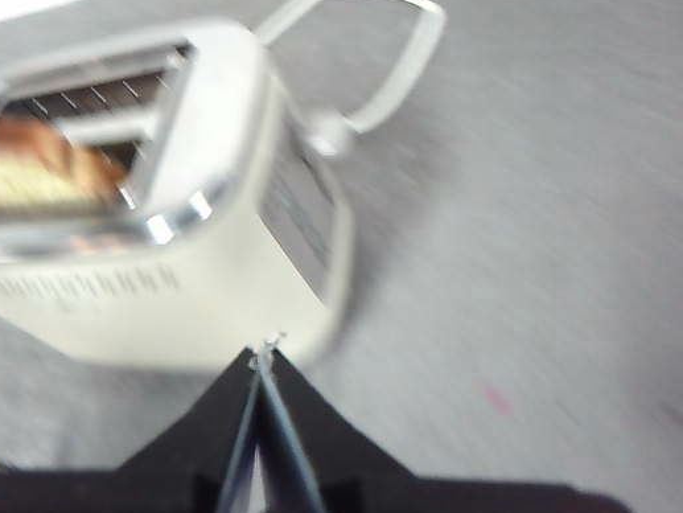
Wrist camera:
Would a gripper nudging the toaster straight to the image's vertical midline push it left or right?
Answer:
right
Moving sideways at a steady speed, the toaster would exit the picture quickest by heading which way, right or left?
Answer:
left
